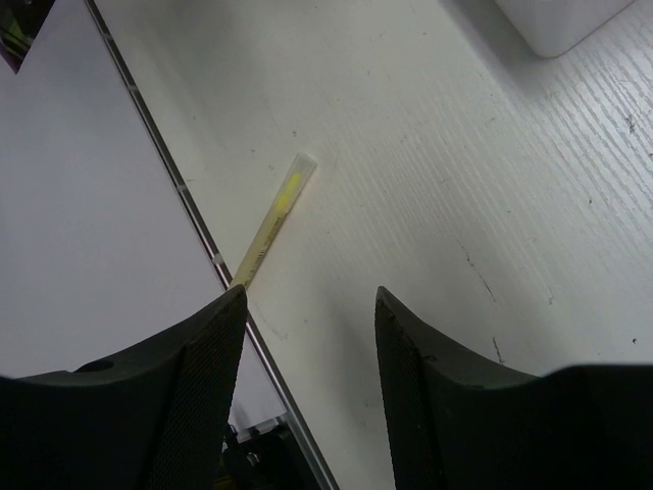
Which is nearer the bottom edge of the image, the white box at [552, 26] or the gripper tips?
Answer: the gripper tips
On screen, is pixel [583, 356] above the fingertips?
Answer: no
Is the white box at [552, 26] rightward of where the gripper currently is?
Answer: yes
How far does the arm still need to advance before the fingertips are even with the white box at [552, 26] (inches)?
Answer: 4.2 in
